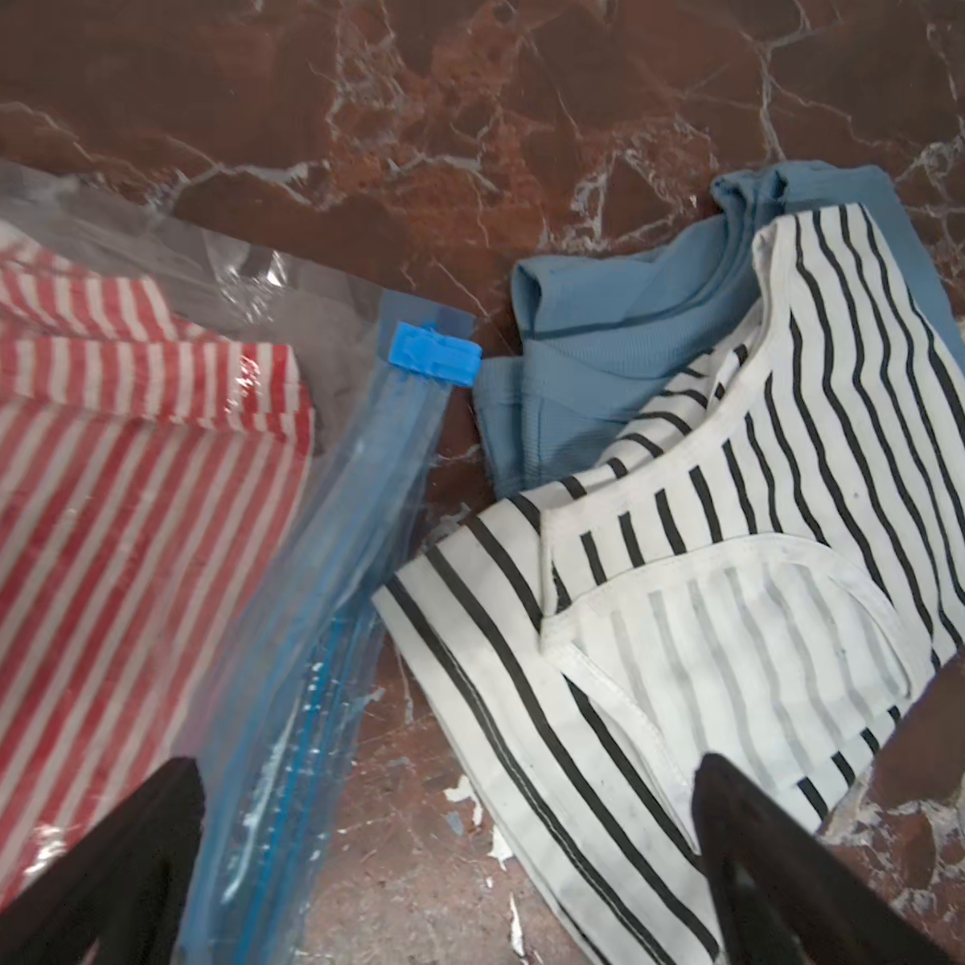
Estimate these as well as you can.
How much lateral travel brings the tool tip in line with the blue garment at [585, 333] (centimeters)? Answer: right 6.0 cm
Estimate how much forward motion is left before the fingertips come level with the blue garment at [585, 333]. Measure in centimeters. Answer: 16.4 cm
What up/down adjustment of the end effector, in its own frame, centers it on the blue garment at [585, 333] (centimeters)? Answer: up 3.7 cm
